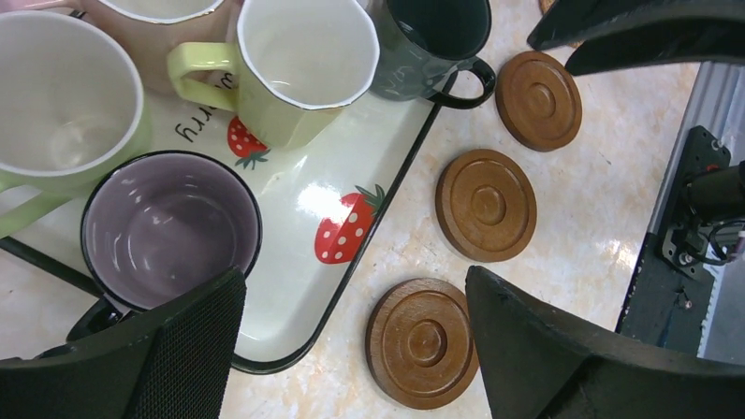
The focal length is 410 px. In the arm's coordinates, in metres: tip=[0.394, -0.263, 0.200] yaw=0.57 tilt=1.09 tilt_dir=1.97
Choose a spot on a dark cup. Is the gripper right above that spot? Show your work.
Dark cup: at (170, 223)
Spot straight below the gripper: (284, 291)
Offset right in the picture ≈ -0.085 m
Offset up in the picture ≈ 0.046 m
Picture right, in the arm's axes = (cos(yaw), sin(yaw)) = (cos(0.57), sin(0.57)) = (0.842, 0.540)
Picture up, in the arm's axes = (-sin(yaw), cos(yaw)) = (-0.540, 0.842)
Move = offset right × picture right + offset up × picture up = -0.085 × (0.842, 0.540) + 0.046 × (-0.540, 0.842) = (-0.096, -0.007) m
Target = tip + move = (0.394, -0.263) + (-0.096, -0.007) = (0.298, -0.270) m
Distance to move = √((-0.096)² + (-0.007)²) = 0.096 m
Lined up (within 0.02 m)? 0.096 ≥ 0.02, so no
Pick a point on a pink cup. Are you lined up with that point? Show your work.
Pink cup: at (151, 25)
Spot straight below the gripper: (284, 291)
Offset right in the picture ≈ -0.089 m
Offset up in the picture ≈ 0.126 m
Picture right, in the arm's axes = (cos(yaw), sin(yaw)) = (cos(0.57), sin(0.57)) = (0.842, 0.540)
Picture up, in the arm's axes = (-sin(yaw), cos(yaw)) = (-0.540, 0.842)
Move = offset right × picture right + offset up × picture up = -0.089 × (0.842, 0.540) + 0.126 × (-0.540, 0.842) = (-0.143, 0.058) m
Target = tip + move = (0.394, -0.263) + (-0.143, 0.058) = (0.251, -0.205) m
Distance to move = √((-0.143)² + 0.058²) = 0.154 m
Lined up (within 0.02 m)? 0.154 ≥ 0.02, so no
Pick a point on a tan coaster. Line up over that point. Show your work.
Tan coaster: at (418, 339)
Spot straight below the gripper: (284, 291)
Offset right in the picture ≈ 0.116 m
Offset up in the picture ≈ -0.039 m
Picture right, in the arm's axes = (cos(yaw), sin(yaw)) = (cos(0.57), sin(0.57)) = (0.842, 0.540)
Picture up, in the arm's axes = (-sin(yaw), cos(yaw)) = (-0.540, 0.842)
Move = offset right × picture right + offset up × picture up = 0.116 × (0.842, 0.540) + (-0.039) × (-0.540, 0.842) = (0.119, 0.030) m
Target = tip + move = (0.394, -0.263) + (0.119, 0.030) = (0.513, -0.233) m
Distance to move = √(0.119² + 0.030²) = 0.123 m
Lined up before the move (within 0.02 m)? 0.123 ≥ 0.02, so no
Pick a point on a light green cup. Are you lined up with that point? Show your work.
Light green cup: at (51, 117)
Spot straight below the gripper: (284, 291)
Offset right in the picture ≈ -0.159 m
Offset up in the picture ≈ 0.108 m
Picture right, in the arm's axes = (cos(yaw), sin(yaw)) = (cos(0.57), sin(0.57)) = (0.842, 0.540)
Picture up, in the arm's axes = (-sin(yaw), cos(yaw)) = (-0.540, 0.842)
Move = offset right × picture right + offset up × picture up = -0.159 × (0.842, 0.540) + 0.108 × (-0.540, 0.842) = (-0.192, 0.005) m
Target = tip + move = (0.394, -0.263) + (-0.192, 0.005) = (0.202, -0.258) m
Distance to move = √((-0.192)² + 0.005²) = 0.192 m
Lined up (within 0.02 m)? 0.192 ≥ 0.02, so no
